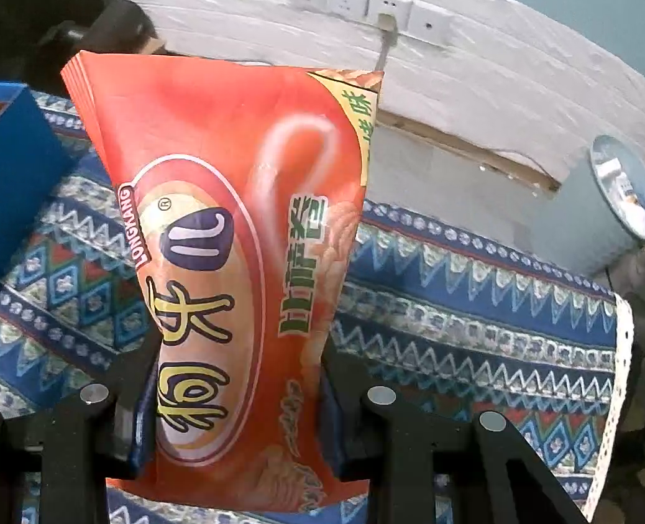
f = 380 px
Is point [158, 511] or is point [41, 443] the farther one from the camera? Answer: Point [158, 511]
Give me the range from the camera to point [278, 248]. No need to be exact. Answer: 9 cm
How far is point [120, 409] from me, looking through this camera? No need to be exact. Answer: 7 cm
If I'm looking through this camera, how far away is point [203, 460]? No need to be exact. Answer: 9 cm
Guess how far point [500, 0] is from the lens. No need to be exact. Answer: 53 cm
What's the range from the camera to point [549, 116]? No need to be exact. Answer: 70 cm
